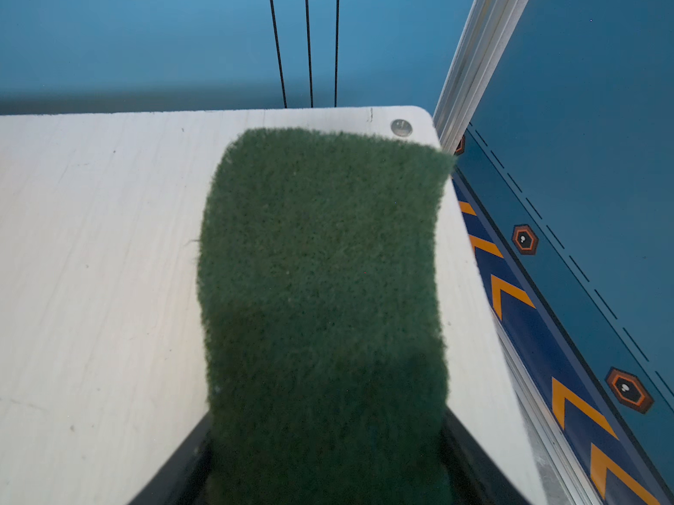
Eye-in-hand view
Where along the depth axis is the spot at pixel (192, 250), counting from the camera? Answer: 0.131 m
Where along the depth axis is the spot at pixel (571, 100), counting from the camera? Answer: 0.318 m
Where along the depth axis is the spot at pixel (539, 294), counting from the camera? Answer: 0.430 m
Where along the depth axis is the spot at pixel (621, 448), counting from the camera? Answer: 0.371 m
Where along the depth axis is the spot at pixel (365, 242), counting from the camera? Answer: 0.080 m
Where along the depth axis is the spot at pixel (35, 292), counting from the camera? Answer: 0.121 m
